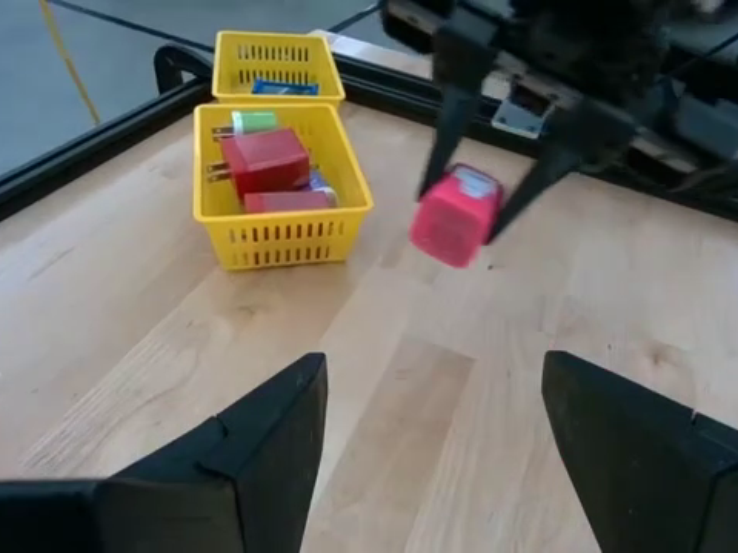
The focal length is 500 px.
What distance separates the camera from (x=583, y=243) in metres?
0.415

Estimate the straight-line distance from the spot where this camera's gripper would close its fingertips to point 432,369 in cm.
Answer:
20.4

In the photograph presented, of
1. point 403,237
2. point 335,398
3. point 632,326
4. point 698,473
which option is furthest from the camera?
point 403,237

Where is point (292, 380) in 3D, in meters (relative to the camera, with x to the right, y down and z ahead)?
(-0.014, 0.019, 0.090)

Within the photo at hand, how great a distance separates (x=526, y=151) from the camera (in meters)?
0.506

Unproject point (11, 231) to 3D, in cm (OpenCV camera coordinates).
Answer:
(-25.5, -3.2, 36.2)

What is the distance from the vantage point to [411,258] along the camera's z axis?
0.381 meters

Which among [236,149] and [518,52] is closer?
[518,52]

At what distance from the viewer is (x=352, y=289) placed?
352 millimetres

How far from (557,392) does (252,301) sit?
26.4 cm

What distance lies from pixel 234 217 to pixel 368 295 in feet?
0.346

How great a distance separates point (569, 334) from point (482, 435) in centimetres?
10.9

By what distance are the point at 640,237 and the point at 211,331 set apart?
362mm

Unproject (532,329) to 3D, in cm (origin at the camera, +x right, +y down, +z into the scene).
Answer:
(11.3, 3.7, 34.0)

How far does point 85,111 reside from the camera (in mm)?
2131

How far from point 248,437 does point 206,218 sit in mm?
248

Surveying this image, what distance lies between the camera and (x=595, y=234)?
1.398 ft

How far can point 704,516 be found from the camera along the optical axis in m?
0.058

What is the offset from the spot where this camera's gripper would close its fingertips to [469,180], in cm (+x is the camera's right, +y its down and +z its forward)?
(3.2, -6.4, 12.0)

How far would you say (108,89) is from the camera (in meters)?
2.302

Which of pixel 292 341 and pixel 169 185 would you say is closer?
pixel 292 341

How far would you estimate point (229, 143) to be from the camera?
14.48 inches

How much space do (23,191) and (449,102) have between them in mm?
330

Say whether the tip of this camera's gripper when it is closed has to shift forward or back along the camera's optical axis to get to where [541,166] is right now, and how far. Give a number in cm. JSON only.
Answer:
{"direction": "forward", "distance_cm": 10.7}

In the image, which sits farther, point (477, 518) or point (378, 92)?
point (378, 92)

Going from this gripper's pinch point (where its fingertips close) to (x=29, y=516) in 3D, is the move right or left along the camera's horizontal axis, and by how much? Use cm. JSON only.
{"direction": "left", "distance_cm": 3.9}

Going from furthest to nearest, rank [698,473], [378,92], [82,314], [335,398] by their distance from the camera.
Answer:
[378,92], [82,314], [335,398], [698,473]
